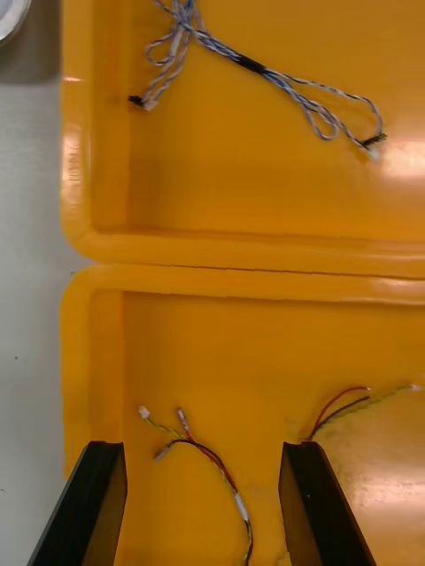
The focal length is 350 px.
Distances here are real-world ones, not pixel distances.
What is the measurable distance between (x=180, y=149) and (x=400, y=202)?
16.0 cm

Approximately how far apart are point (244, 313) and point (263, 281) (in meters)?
0.071

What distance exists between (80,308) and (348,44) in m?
0.243

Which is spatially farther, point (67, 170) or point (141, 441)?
point (141, 441)

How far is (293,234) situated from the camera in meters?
0.248

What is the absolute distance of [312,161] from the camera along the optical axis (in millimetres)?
242

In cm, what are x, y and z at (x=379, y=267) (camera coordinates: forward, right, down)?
(18.8, 9.4, -0.8)

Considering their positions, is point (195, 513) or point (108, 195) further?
point (195, 513)

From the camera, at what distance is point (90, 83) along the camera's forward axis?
0.583ft

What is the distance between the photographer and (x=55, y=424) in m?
0.278

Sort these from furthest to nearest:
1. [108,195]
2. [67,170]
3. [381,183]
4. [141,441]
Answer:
[141,441]
[381,183]
[108,195]
[67,170]

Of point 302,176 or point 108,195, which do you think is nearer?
point 108,195

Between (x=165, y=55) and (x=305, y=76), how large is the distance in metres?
0.096

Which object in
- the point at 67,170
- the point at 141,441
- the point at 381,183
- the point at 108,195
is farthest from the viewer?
the point at 141,441

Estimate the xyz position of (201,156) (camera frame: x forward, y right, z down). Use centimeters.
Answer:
(24.4, -0.2, -8.9)

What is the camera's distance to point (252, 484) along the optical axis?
0.275m

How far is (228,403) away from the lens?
0.267 meters

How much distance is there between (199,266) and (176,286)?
1.6cm

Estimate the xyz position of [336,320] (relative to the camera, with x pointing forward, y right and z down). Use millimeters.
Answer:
(257, 97, 28)

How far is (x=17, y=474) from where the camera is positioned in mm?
285

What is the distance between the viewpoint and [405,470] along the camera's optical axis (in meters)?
0.271

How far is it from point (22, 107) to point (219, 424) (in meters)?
0.273

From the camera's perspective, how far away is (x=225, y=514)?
279mm
